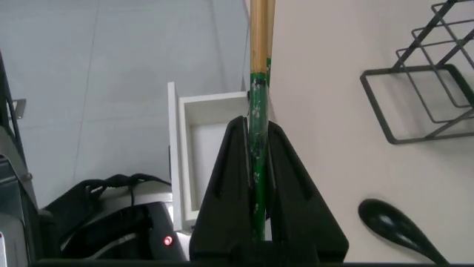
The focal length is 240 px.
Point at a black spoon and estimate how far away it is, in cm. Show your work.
Pixel: (397, 228)
Endpoints: (398, 244), (411, 220)
Size in the image = √((411 − 398)² + (244 − 220)²) = 27 px
Physical size ≈ 3.1 cm
Distance = focal length × physical size ÷ size in the image = 240 × 3.1 ÷ 27 = 27.6 cm
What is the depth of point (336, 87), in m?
0.383
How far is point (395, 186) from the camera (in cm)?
32.4
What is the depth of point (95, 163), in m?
1.079
